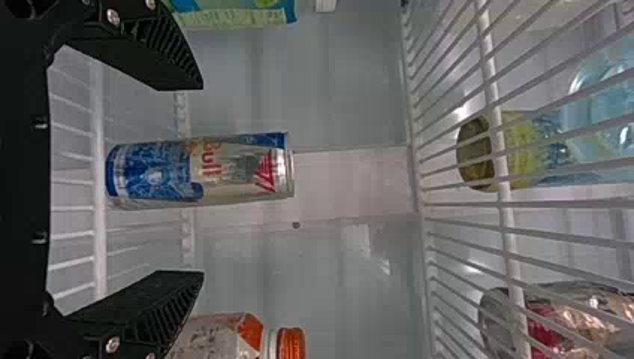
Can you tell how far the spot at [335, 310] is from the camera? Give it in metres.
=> About 0.395 m
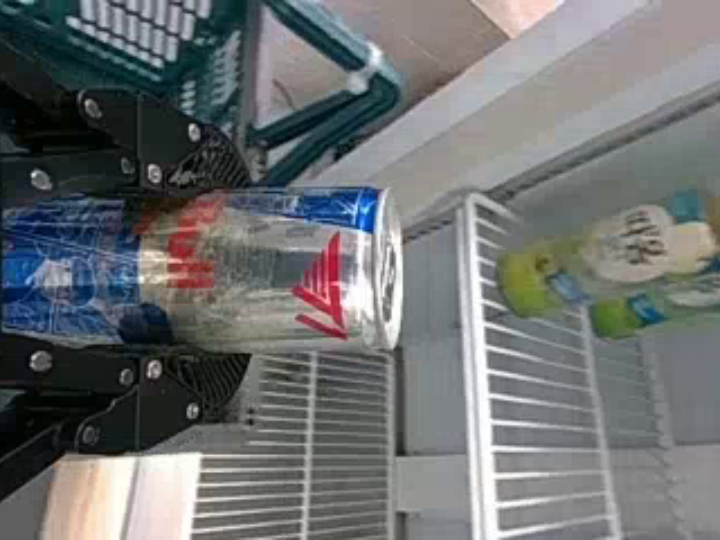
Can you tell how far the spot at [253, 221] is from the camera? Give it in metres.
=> About 0.149 m
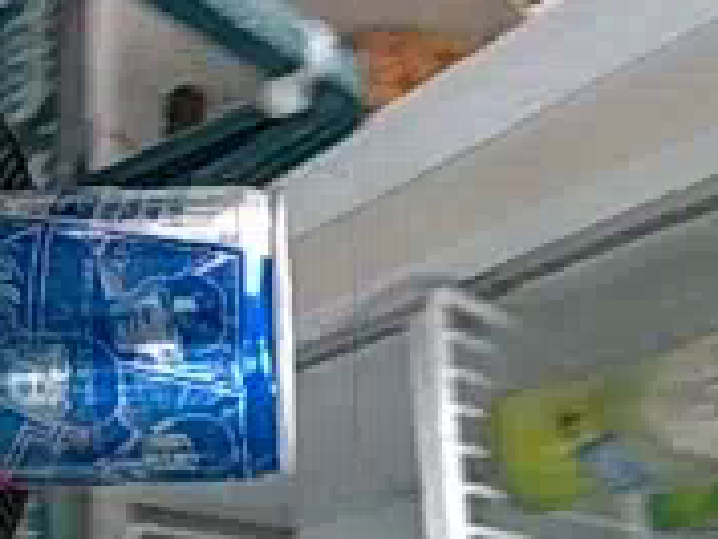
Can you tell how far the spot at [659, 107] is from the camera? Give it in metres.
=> About 0.303 m
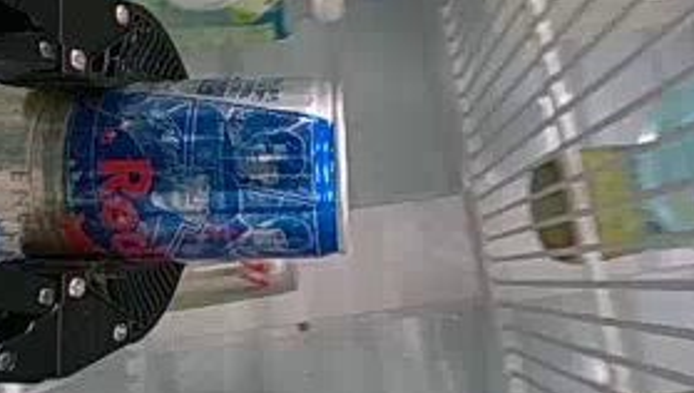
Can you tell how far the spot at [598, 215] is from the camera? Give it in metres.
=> About 0.254 m
